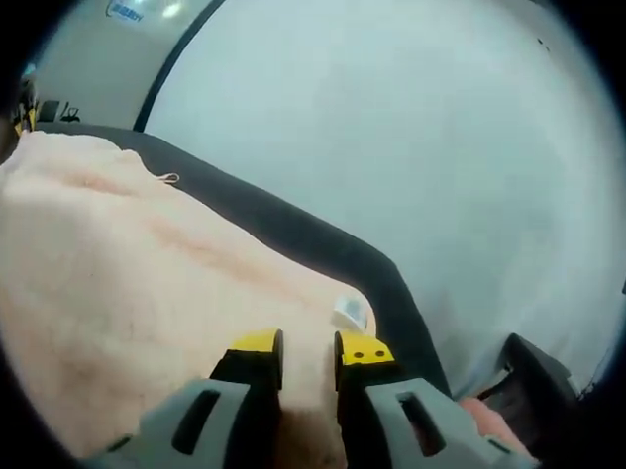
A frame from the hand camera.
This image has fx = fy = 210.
Tell me the distance between the small white label near (351, 313) and the spot at (448, 90).
A) 450 mm
B) 672 mm

B

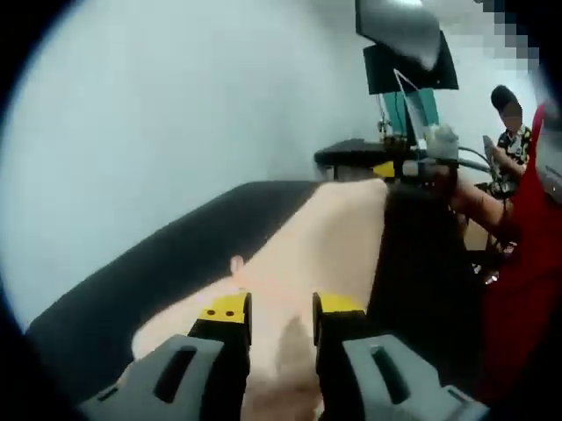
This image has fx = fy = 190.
Tell me the distance between the spot at (418, 169) and the small loop tag near (235, 263).
A) 770 mm
B) 73 mm
C) 159 mm
D) 350 mm

D

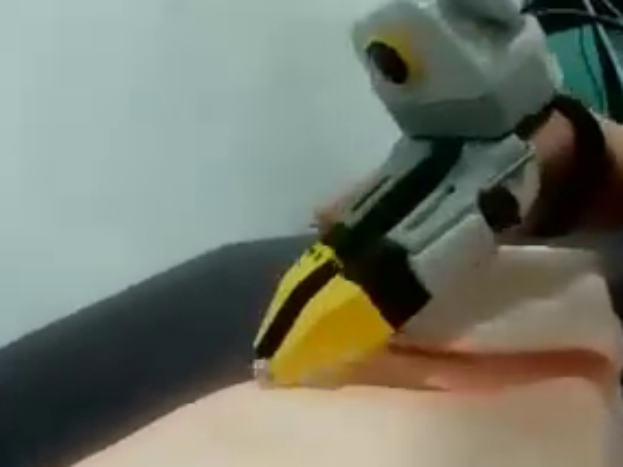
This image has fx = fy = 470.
Tell me the distance between the spot at (44, 42) and the spot at (126, 395).
A) 47 mm
B) 222 mm
C) 102 mm
D) 481 mm

D

